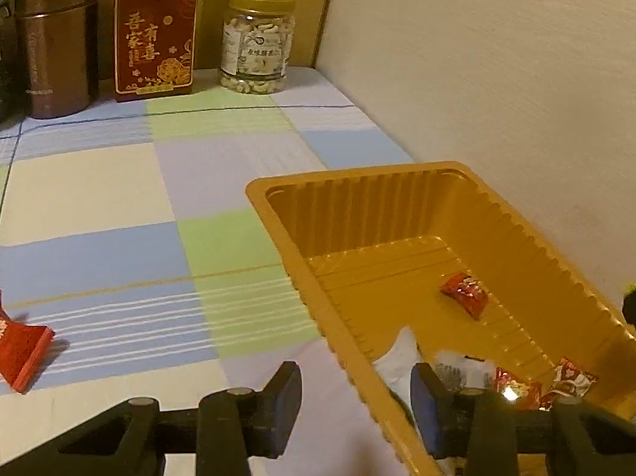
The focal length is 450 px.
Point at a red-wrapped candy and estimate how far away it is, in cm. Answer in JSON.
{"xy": [461, 287], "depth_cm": 35.6}
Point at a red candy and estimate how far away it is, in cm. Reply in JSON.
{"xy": [15, 347], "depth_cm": 21.8}
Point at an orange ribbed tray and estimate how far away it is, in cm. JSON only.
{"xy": [368, 244], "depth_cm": 38.8}
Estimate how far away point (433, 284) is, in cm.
37.3
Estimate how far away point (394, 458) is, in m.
0.25
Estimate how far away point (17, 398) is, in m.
0.21
